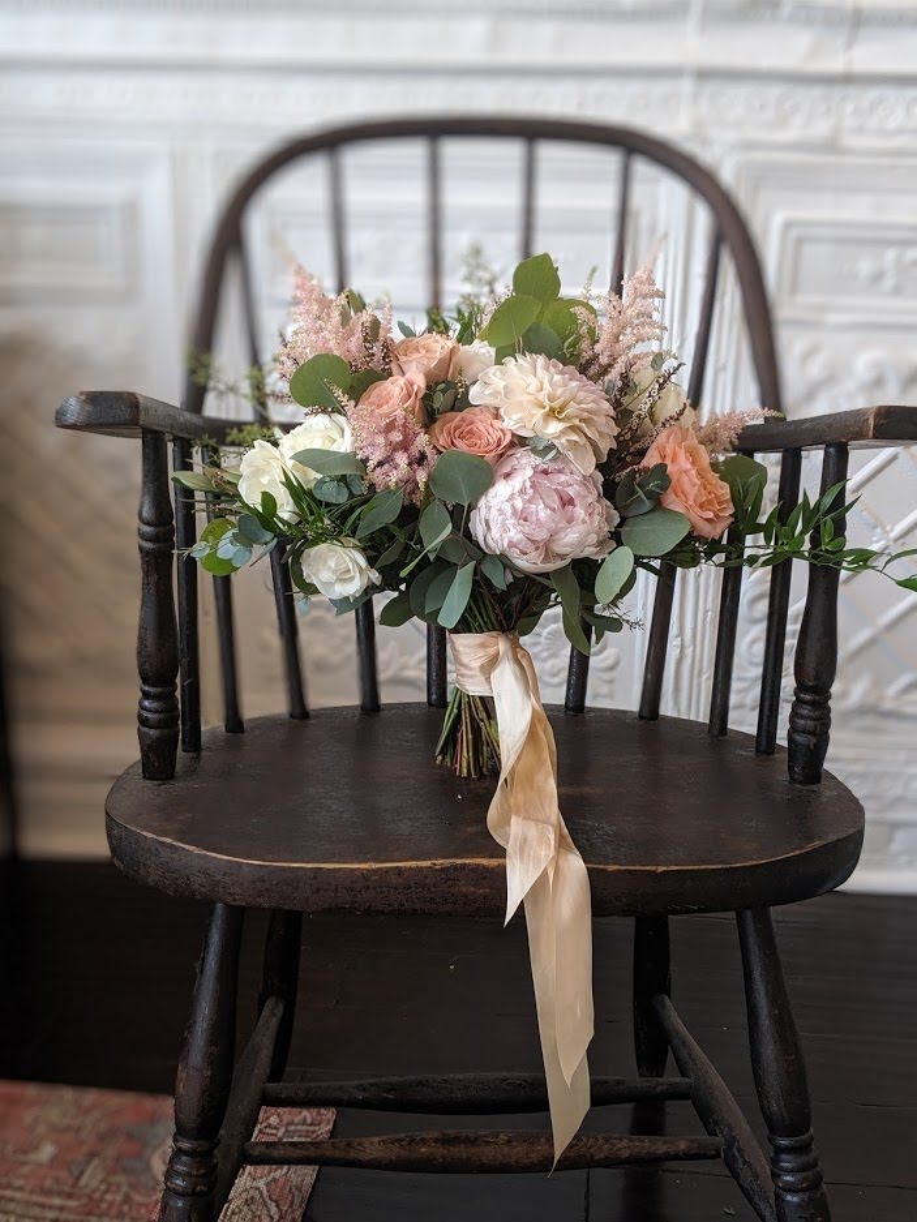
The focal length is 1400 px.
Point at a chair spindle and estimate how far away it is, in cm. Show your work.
Location: (155, 617)
Endpoints: (150, 432), (158, 779)
Apparent size = √((158 - 150)² + (779 - 432)²) = 347 px
Real size ≈ 25.4 cm
Depth = focal length · real size / apparent size = 1400 · 25.4 / 347 = 102.5 cm
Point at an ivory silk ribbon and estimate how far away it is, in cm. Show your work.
Location: (540, 867)
Endpoints: (497, 633), (556, 1161)
Apparent size = √((556 - 497)² + (1161 - 633)²) = 531 px
Real size ≈ 36.3 cm
Depth = focal length · real size / apparent size = 1400 · 36.3 / 531 = 95.7 cm
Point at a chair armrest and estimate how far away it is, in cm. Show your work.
Location: (137, 417)
Endpoints: (58, 408), (243, 424)
Apparent size = √((243 - 58)² + (424 - 408)²) = 186 px
Real size ≈ 12.7 cm
Depth = focal length · real size / apparent size = 1400 · 12.7 / 186 = 95.6 cm
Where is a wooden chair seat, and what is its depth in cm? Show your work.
Location: (436, 830)
Endpoints: (107, 809), (858, 819)
Apparent size = √((858 - 107)² + (819 - 809)²) = 751 px
Real size ≈ 52.9 cm
Depth = focal length · real size / apparent size = 1400 · 52.9 / 751 = 98.6 cm
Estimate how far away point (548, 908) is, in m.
0.924
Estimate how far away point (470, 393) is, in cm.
97.5
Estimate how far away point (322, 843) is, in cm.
93.9
